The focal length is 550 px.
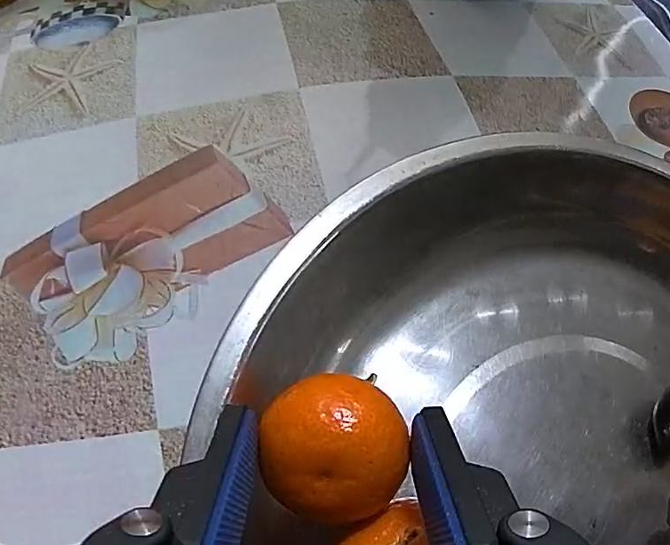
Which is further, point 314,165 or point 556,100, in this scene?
point 556,100

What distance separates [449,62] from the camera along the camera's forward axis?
225 millimetres

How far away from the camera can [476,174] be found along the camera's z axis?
164 millimetres

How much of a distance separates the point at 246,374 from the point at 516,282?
9.8 centimetres

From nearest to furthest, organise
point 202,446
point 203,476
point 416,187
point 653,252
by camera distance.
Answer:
point 203,476 < point 202,446 < point 416,187 < point 653,252

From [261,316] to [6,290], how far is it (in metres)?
0.100

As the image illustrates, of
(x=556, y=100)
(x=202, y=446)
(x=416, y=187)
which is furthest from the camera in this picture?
(x=556, y=100)

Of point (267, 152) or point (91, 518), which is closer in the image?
point (91, 518)

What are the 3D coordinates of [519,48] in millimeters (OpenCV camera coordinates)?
(89, -108, 236)

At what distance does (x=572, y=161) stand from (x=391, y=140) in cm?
6.8

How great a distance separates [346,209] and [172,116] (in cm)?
9.5

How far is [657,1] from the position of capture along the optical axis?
279 mm

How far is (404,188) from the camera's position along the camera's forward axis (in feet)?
0.509

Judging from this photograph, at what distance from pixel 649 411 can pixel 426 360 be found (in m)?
0.083

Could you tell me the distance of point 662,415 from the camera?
0.148 m

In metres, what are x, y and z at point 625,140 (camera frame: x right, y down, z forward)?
(0.129, -0.059, 0.214)

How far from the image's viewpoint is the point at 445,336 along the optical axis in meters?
0.169

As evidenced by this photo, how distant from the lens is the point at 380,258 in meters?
0.160

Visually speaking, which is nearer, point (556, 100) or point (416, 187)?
point (416, 187)

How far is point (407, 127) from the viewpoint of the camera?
20.4 centimetres

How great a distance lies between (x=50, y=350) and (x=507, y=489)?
5.60 inches

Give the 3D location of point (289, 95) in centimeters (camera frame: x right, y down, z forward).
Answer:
(-1.8, -7.0, 20.8)

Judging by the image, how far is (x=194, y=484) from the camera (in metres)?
0.087
